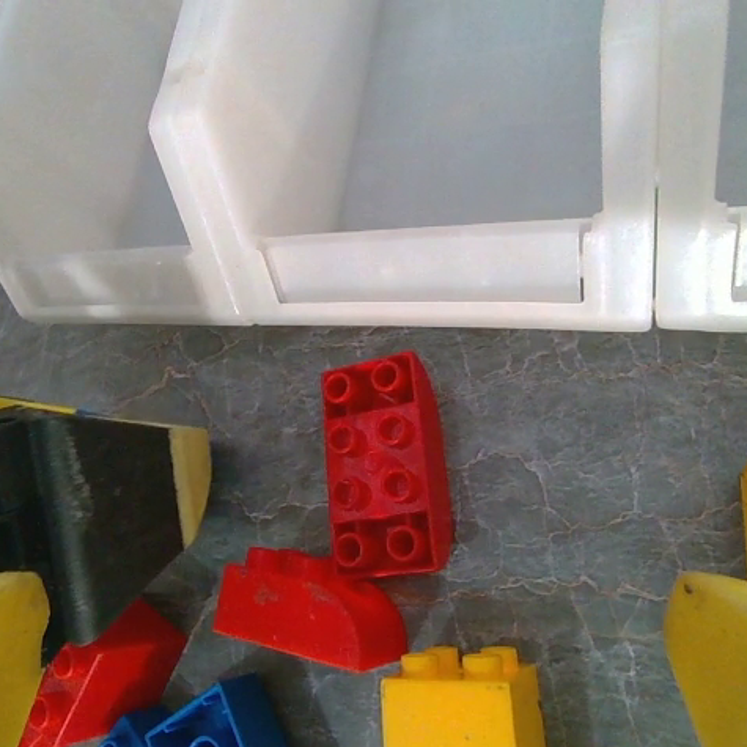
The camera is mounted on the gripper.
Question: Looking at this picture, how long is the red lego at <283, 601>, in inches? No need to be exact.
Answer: 2 inches

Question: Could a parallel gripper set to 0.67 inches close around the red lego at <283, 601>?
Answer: No

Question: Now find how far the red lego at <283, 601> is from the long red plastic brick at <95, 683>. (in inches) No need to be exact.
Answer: 3 inches

